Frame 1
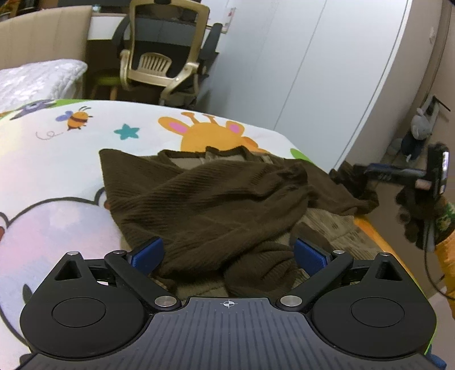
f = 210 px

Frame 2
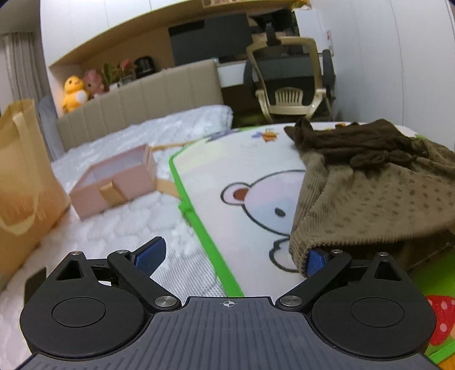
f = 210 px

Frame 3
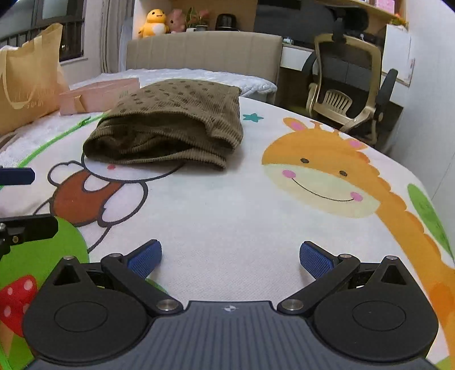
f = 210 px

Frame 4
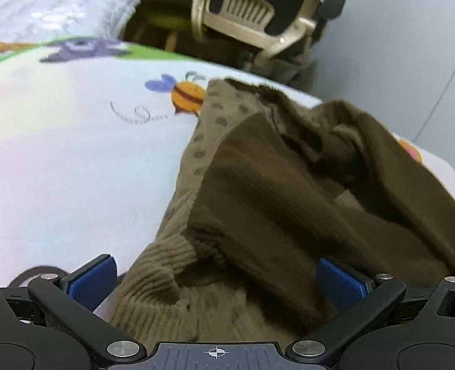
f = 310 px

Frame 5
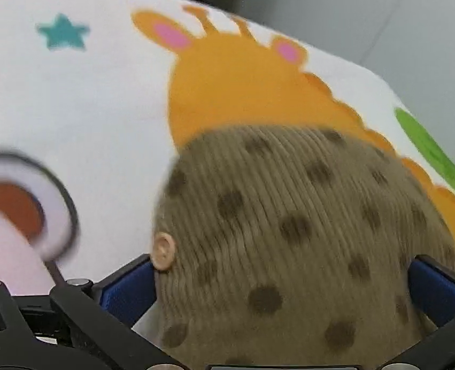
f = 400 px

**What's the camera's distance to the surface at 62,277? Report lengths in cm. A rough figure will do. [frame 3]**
6

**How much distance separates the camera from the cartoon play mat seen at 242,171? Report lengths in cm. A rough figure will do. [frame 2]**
40

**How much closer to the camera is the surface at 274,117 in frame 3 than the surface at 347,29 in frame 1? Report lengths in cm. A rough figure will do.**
14

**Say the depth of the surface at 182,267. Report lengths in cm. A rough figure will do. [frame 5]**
12

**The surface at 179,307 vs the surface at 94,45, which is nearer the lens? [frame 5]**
surface at 179,307

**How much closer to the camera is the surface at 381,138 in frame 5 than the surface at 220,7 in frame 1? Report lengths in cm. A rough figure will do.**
76

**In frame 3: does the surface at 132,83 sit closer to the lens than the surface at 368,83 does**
Yes

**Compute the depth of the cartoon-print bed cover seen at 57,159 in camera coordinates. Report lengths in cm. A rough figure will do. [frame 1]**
21

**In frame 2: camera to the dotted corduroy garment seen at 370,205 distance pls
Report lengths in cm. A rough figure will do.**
22

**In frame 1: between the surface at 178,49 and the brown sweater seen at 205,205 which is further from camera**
surface at 178,49

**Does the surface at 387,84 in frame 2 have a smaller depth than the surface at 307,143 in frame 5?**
No

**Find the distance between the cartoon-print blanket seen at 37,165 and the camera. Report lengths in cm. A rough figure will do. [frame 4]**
19

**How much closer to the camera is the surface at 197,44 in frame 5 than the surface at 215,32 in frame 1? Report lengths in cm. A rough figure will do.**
53

